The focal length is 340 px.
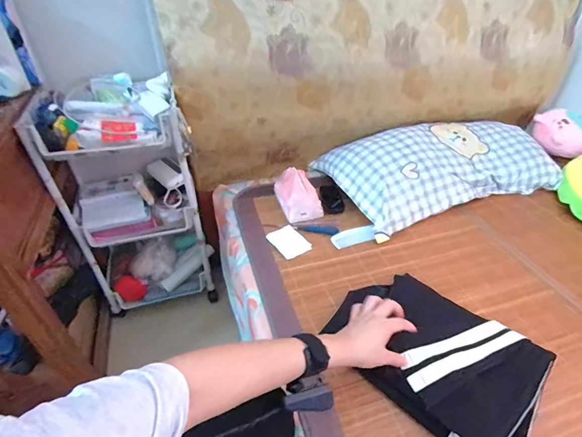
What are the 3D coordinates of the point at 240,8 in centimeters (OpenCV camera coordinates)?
(-11.1, -46.3, 75.6)

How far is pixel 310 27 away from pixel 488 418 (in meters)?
0.820

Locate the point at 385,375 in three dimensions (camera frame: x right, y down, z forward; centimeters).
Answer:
(14.5, 24.2, 52.7)

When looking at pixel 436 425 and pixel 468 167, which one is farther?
pixel 468 167

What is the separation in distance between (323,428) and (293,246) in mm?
375

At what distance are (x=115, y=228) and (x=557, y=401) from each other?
924 mm

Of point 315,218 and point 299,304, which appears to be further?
point 315,218

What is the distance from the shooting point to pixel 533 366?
0.521 metres

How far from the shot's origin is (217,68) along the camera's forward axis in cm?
77.4

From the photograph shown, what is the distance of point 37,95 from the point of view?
26.66 inches

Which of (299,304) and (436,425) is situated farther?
(299,304)

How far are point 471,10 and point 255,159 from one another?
68.7 cm

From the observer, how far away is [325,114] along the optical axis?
0.906 m

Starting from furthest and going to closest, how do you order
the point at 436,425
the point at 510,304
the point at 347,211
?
the point at 347,211 → the point at 510,304 → the point at 436,425

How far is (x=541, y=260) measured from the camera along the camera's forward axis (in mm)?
769

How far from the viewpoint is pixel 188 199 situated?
85.9cm

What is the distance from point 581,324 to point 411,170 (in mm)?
455

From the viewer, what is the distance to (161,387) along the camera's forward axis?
0.990 ft

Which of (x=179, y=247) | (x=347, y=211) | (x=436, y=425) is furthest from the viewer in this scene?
(x=179, y=247)

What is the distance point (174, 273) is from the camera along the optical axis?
98.2 centimetres

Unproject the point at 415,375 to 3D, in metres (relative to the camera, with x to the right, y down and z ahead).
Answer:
(0.188, 0.237, 0.519)

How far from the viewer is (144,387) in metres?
0.293

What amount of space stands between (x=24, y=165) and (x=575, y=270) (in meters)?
1.164
